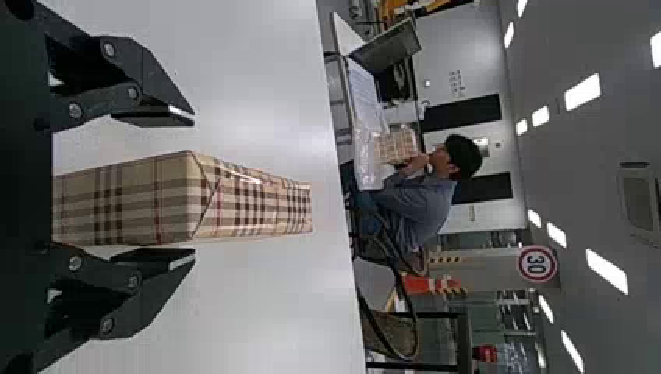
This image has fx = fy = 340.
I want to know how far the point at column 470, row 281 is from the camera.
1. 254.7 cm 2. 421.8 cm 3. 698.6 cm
3. 698.6 cm
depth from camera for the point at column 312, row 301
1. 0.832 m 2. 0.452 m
2. 0.452 m
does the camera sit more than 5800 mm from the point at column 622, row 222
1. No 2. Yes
1. No
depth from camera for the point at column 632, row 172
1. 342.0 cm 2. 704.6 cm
1. 342.0 cm
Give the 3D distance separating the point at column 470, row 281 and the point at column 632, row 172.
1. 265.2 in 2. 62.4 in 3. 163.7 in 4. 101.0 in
3. 163.7 in
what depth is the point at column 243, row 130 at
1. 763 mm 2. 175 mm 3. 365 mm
3. 365 mm
